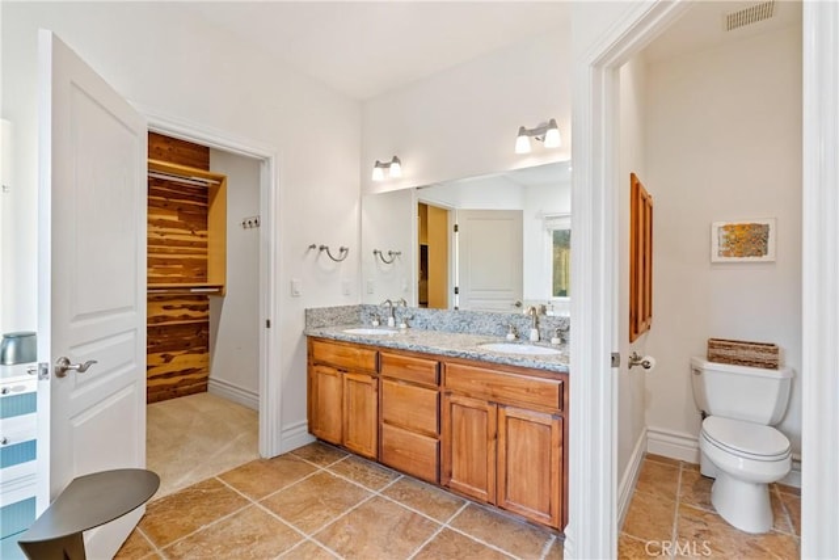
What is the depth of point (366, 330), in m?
2.822
